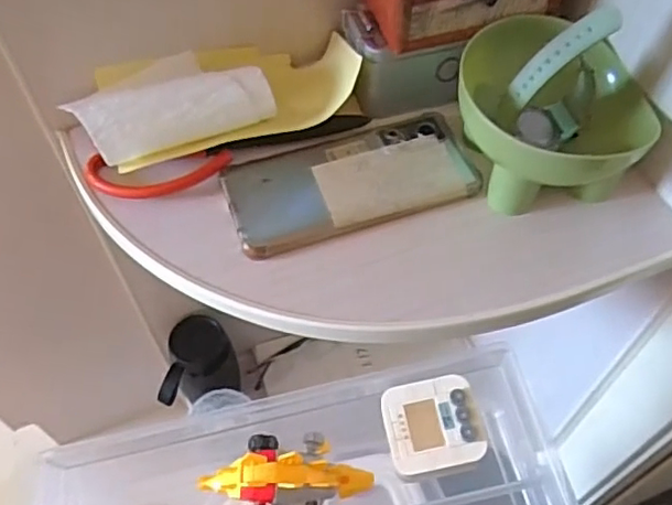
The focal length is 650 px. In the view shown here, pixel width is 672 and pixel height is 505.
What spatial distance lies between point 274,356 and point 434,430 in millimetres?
569

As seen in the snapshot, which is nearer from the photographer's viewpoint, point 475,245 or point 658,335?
point 475,245

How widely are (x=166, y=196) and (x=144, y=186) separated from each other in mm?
17

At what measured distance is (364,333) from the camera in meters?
0.399

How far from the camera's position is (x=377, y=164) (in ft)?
1.478

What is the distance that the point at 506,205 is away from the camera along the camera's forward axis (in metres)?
0.433

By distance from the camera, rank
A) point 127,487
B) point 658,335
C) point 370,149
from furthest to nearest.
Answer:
point 658,335, point 370,149, point 127,487

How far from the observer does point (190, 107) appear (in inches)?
17.17

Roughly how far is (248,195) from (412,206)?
0.109m

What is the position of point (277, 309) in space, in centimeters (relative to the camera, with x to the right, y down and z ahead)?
(-3.6, 3.5, 40.1)

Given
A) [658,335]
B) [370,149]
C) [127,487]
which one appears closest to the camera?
[127,487]

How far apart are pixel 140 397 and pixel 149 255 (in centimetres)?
32.0

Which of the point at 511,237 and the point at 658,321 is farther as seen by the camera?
the point at 658,321

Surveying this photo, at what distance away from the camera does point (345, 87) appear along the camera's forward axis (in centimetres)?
45.3

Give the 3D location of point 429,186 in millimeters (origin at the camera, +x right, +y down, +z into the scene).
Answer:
(63, -44, 439)

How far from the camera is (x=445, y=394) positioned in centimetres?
29.8

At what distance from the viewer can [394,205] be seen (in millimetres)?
432

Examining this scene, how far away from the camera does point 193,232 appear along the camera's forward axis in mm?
435

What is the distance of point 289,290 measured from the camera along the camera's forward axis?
40.6 centimetres

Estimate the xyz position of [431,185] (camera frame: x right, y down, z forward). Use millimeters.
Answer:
(64, -45, 440)

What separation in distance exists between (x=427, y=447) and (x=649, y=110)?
26.9cm

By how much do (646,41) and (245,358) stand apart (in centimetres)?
59.8

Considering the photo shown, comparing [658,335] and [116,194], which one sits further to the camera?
[658,335]
